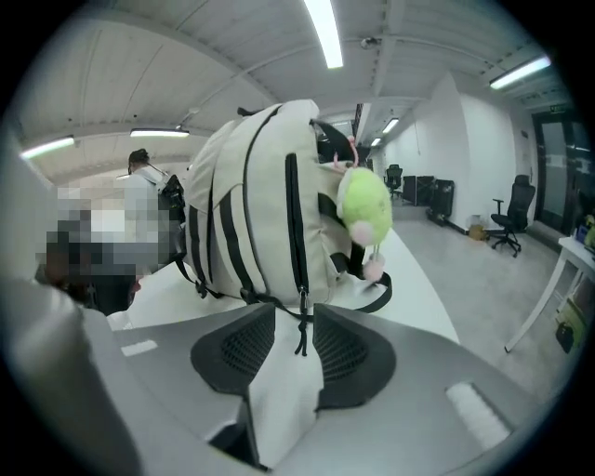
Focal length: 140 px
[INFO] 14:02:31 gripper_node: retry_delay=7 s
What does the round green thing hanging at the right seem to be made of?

It seems to be made of soft, fuzzy plush fabric.

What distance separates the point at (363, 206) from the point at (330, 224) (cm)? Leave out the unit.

5.3

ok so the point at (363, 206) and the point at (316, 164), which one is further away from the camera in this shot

point at (316, 164)

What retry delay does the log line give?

7 s

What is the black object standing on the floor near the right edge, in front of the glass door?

An office chair

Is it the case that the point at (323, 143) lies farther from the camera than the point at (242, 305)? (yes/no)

No.

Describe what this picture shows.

A wide-angle view from a gripper shows a cream and black backpack with a fuzzy green ornament on a white table, in an office-like room with chairs and people in the background.

